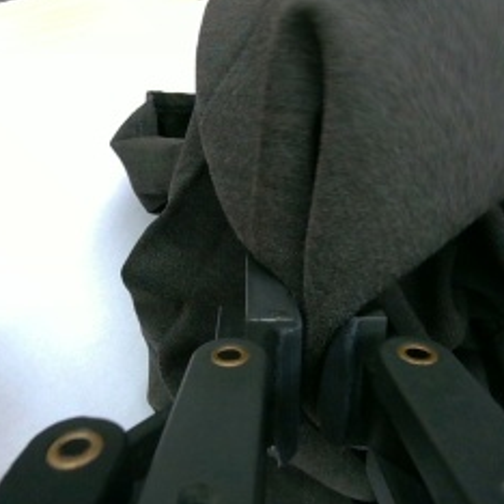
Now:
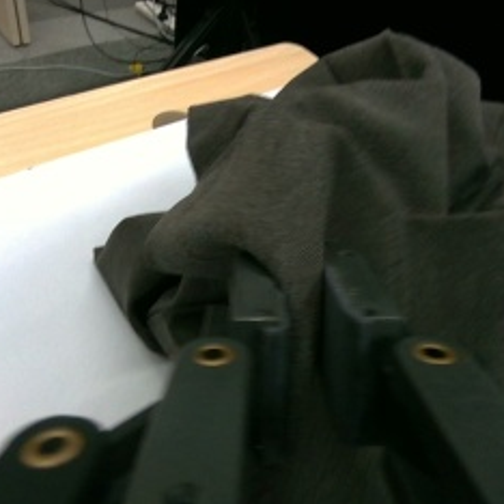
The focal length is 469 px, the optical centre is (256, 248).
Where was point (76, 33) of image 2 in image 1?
out of view
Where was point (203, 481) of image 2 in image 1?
on the gripper
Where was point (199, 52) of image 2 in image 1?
out of view
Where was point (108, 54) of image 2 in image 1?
out of view
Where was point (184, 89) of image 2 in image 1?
out of view
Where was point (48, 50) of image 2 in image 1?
out of view
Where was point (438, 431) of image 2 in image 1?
on the gripper
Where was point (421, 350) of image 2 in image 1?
on the gripper
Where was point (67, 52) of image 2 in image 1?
out of view
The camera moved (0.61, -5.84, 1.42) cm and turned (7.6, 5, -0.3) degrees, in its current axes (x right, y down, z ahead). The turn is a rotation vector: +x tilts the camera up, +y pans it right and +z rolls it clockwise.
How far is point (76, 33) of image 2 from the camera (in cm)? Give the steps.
Match in image 1: out of view, so can't triangulate
Depth by eye ≈ 171.2 cm
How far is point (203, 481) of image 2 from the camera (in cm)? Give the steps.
Match in image 1: it moves with the camera, so can't triangulate
Depth by eye ≈ 4.7 cm
